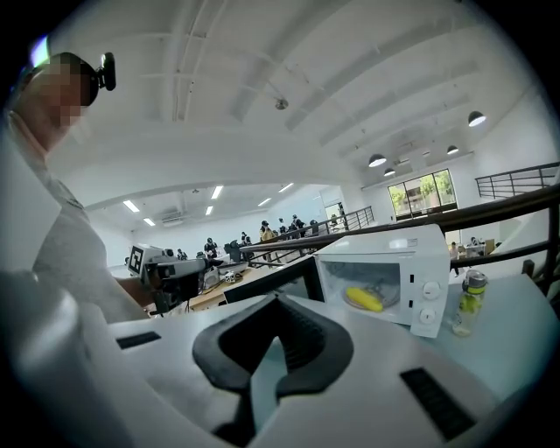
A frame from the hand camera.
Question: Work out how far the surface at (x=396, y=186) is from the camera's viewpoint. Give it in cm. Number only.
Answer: 492.5

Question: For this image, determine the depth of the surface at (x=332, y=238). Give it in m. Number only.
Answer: 0.763

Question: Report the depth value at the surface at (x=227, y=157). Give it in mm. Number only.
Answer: 2156

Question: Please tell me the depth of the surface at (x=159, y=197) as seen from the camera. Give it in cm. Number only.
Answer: 350.7

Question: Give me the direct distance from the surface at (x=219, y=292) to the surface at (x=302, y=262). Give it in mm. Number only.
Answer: 927

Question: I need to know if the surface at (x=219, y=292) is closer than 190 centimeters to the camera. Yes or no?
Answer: Yes.

